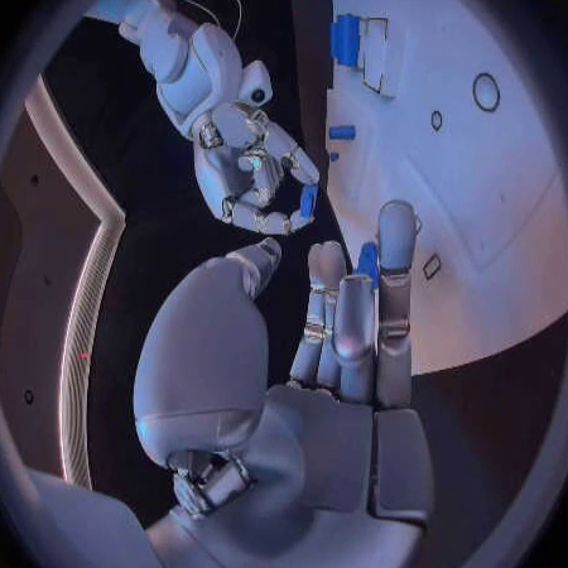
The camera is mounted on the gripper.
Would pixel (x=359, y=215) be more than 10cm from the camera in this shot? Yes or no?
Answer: Yes.
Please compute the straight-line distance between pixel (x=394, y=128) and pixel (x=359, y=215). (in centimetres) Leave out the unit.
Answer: 14.8
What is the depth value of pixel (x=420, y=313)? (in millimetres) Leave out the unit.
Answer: 154
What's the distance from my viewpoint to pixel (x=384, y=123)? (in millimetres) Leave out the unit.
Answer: 143
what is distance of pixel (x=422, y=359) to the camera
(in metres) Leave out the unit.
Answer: 0.157
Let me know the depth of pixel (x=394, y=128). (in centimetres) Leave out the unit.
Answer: 13.0
